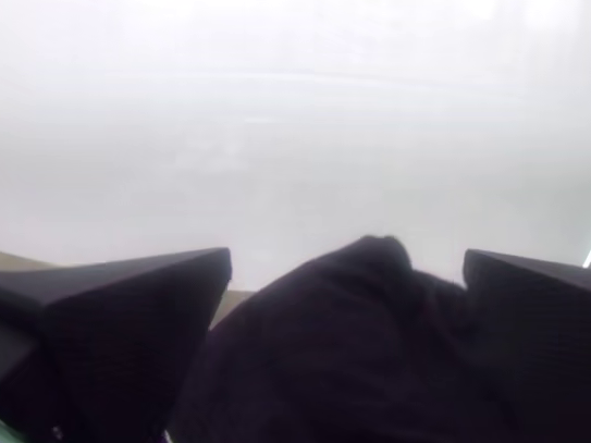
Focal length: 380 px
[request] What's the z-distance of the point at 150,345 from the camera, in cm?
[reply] approx. 7.5 centimetres
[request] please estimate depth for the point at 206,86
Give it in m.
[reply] approx. 0.402 metres
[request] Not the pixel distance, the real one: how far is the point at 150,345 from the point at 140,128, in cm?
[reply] approx. 41.5 centimetres
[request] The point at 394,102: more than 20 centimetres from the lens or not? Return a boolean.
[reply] true
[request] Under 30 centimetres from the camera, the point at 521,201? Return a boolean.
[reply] false
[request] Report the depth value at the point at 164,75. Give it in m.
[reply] approx. 0.395 metres
